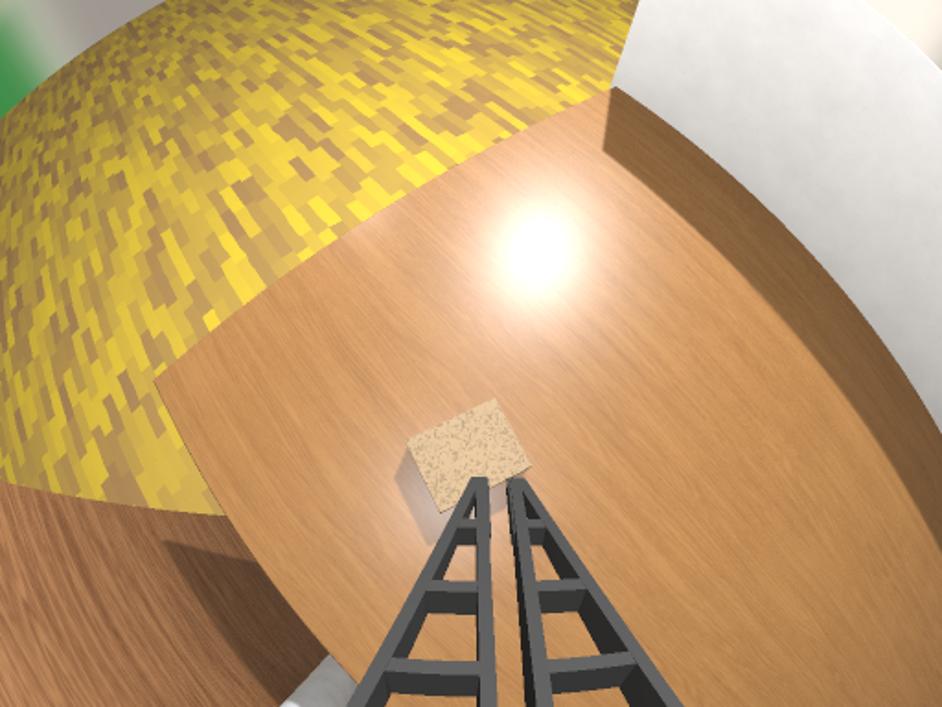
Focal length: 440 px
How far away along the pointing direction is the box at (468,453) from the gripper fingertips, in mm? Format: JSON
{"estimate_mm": 240}
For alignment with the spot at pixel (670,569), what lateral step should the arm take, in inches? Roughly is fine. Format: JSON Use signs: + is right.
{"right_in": 8}
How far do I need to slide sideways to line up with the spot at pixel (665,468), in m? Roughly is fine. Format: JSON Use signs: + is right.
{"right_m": 0.21}
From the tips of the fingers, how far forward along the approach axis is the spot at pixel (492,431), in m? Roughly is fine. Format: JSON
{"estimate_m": 0.26}
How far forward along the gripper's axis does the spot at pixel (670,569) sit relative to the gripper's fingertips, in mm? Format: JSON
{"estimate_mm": 180}
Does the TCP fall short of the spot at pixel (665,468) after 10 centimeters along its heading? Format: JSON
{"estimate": true}
